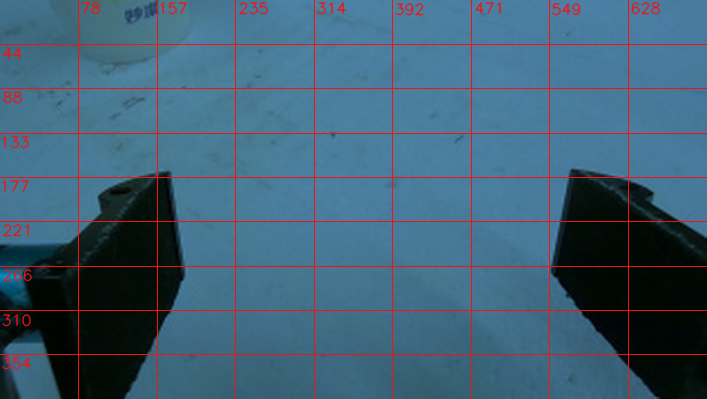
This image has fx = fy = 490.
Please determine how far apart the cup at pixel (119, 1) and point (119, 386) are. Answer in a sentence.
I'd say 0.166 metres.

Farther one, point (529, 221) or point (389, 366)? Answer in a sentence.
That would be point (529, 221).

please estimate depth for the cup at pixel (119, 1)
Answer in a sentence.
It's 0.189 metres away.

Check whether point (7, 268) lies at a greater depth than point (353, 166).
no

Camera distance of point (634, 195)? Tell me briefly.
Close to 0.090 metres.

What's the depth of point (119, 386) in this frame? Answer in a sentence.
It's roughly 0.076 metres from the lens.

